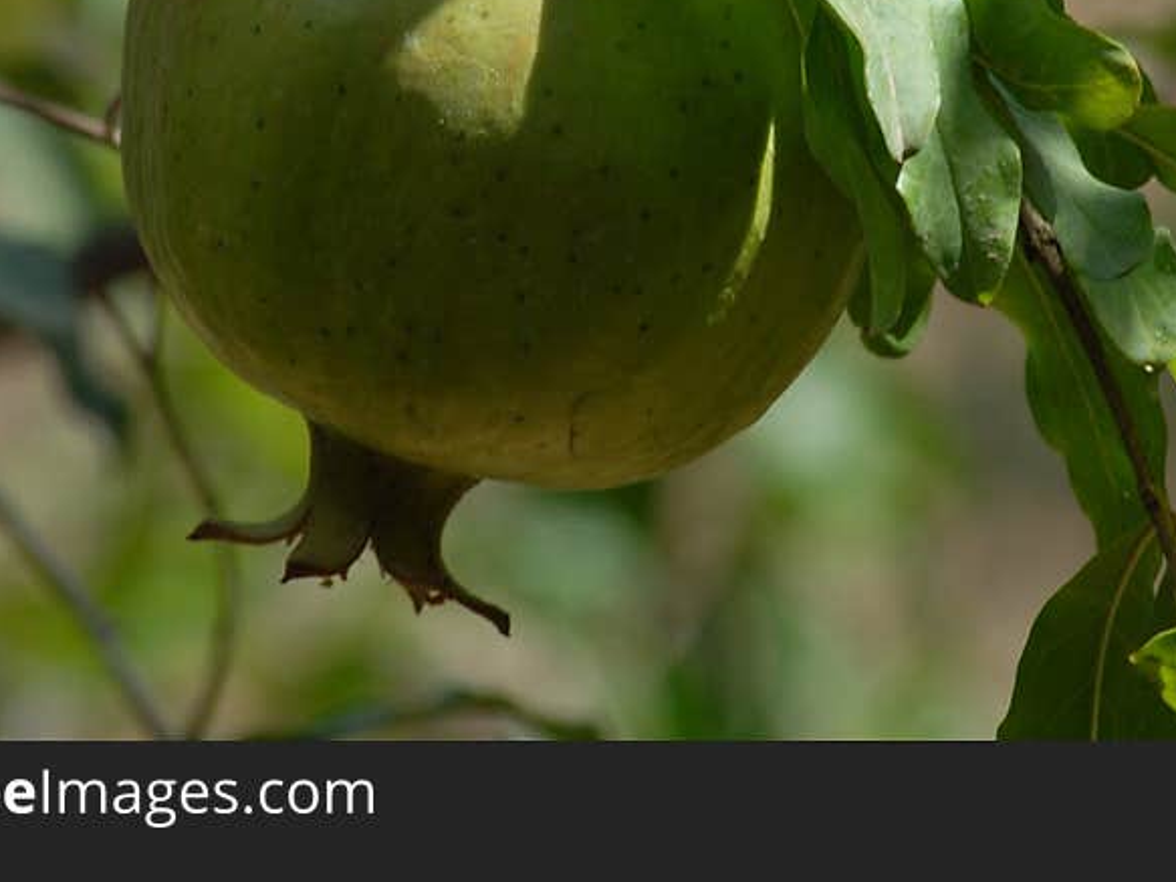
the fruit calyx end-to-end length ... 0.04 m.
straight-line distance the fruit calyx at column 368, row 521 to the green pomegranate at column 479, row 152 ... 0.06 m.
